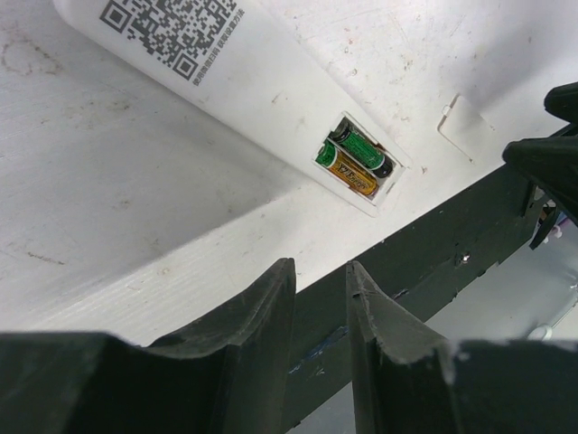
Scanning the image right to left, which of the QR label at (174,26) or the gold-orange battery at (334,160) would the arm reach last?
the QR label
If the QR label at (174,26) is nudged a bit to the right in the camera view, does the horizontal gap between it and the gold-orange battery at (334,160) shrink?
yes
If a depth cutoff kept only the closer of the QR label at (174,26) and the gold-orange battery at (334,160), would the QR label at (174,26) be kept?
yes
